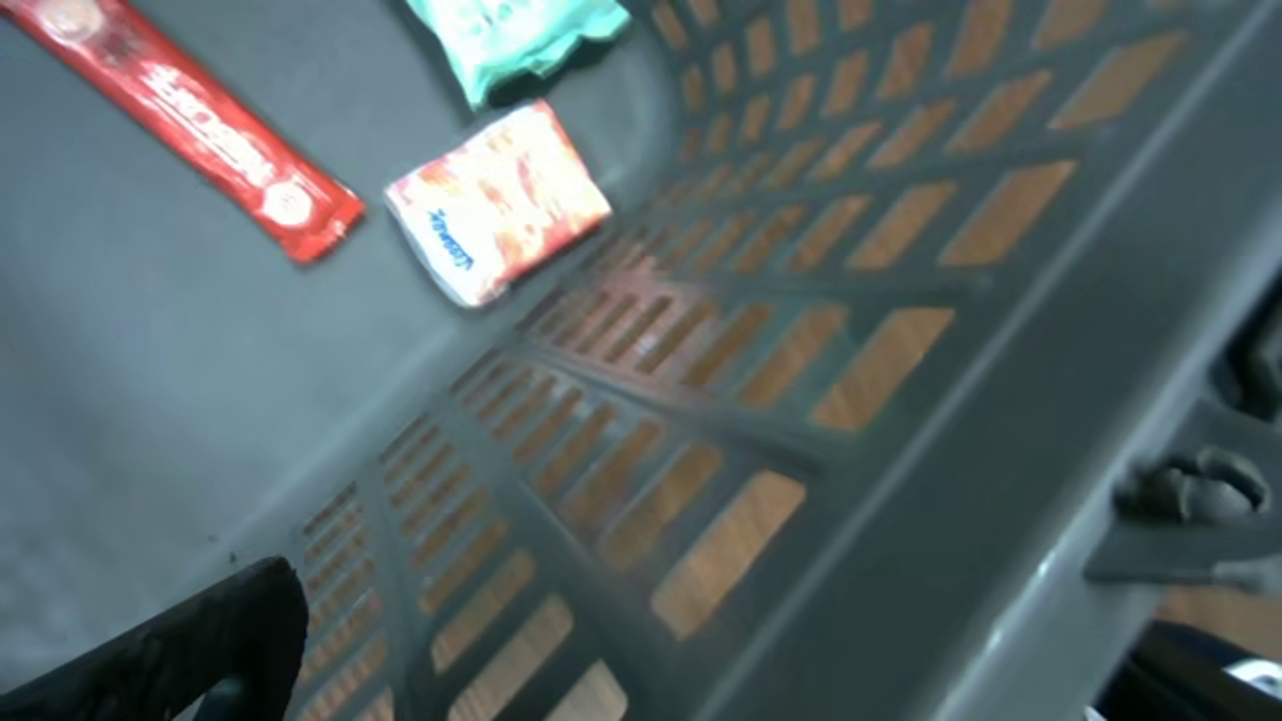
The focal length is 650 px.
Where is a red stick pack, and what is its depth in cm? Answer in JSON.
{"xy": [201, 117], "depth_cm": 24.0}
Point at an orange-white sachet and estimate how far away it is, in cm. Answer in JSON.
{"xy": [497, 201], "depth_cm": 27.3}
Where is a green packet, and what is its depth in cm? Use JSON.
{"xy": [509, 31], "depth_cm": 26.6}
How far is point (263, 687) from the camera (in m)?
0.083
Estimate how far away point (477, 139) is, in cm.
27.1
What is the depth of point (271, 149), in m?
0.248
